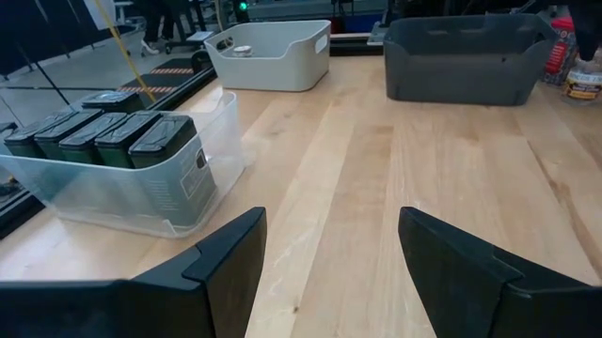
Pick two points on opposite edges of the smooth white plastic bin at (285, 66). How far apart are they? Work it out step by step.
Real size: about 19.9 cm
Opposite edges: (210, 55), (328, 55)
Size in the image = 328 - 210 = 118 px
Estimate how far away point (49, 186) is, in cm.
26.4
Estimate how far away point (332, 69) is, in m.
0.57
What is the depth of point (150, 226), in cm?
26.6
